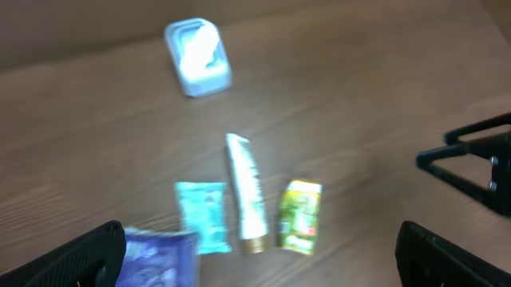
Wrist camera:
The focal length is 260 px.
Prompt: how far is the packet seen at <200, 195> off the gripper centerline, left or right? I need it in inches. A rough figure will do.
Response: 4 in left

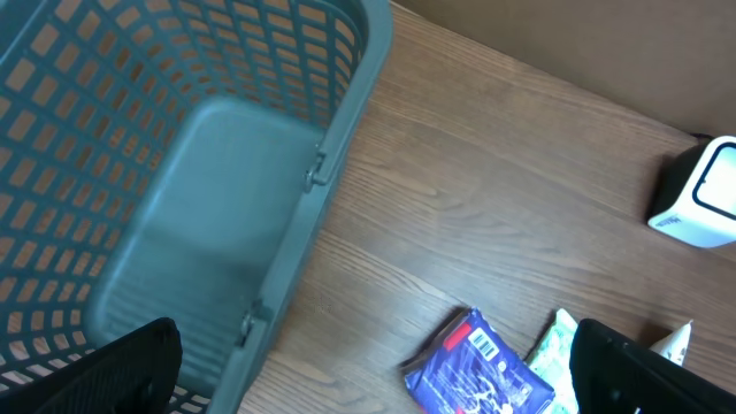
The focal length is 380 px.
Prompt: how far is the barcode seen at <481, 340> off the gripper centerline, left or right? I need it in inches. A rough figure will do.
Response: 5 in right

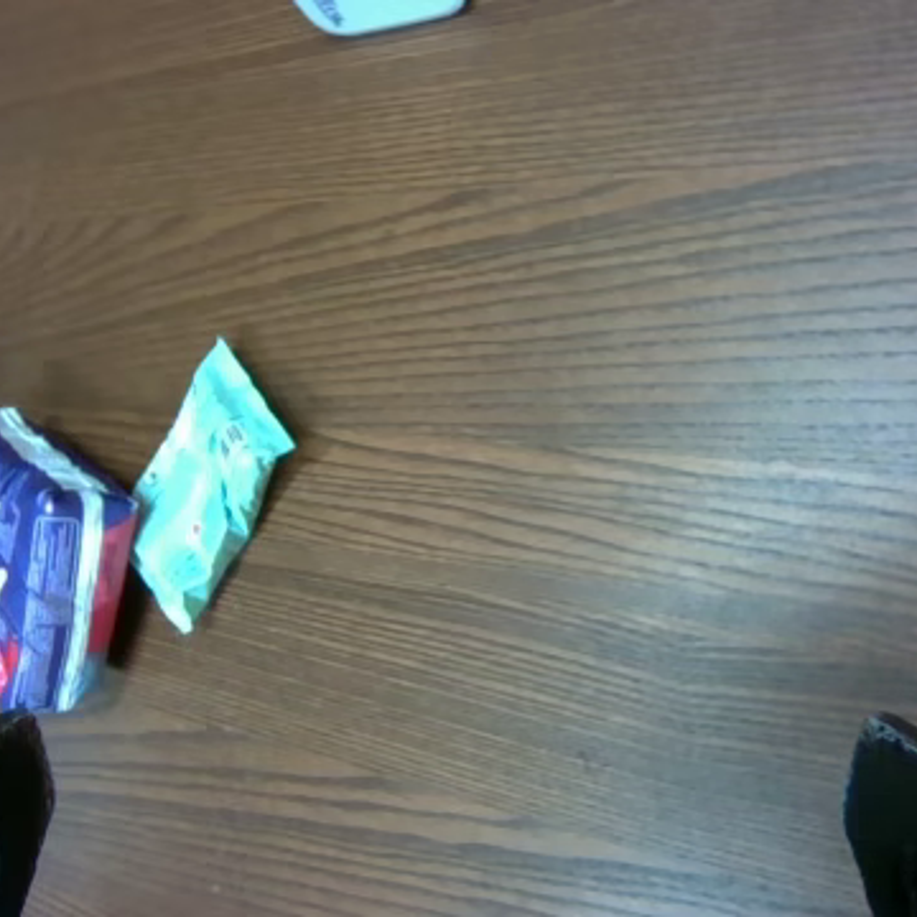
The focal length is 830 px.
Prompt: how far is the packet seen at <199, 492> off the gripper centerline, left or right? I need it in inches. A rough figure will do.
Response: 5 in left

